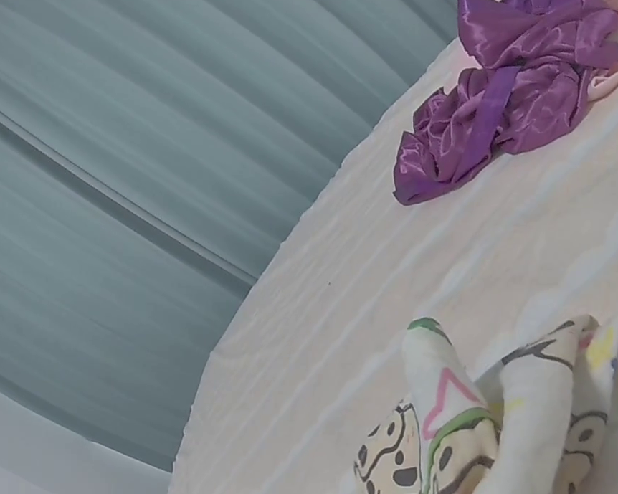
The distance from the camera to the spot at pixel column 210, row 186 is 1.6 m.
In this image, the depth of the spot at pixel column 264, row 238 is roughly 1.7 m.
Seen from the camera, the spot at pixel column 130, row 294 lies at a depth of 1.8 m.
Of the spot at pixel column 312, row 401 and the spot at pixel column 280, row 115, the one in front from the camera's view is the spot at pixel column 312, row 401.
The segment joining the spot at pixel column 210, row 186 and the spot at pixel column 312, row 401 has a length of 1.4 m.
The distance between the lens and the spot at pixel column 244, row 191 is 1.6 m.
